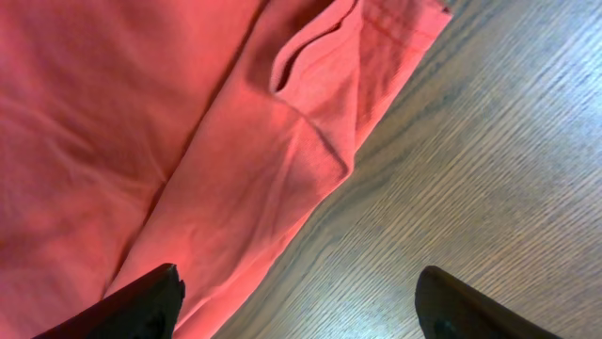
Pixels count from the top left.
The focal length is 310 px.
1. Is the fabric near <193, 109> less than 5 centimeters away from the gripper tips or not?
no
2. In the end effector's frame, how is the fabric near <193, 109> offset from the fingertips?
5.7 centimeters left, 3.2 centimeters up, 8.9 centimeters forward
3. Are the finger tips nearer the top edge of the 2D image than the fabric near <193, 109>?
no
